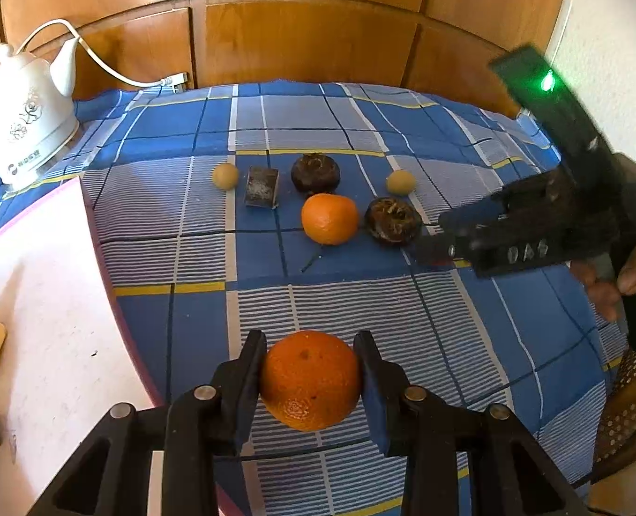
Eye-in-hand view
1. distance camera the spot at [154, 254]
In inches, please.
7.4 in
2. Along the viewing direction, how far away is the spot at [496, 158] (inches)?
13.6 in
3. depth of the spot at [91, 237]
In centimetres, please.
15.3 cm
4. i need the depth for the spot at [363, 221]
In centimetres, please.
23.7 cm
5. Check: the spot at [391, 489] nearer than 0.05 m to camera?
no
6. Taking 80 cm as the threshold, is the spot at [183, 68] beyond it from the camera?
no
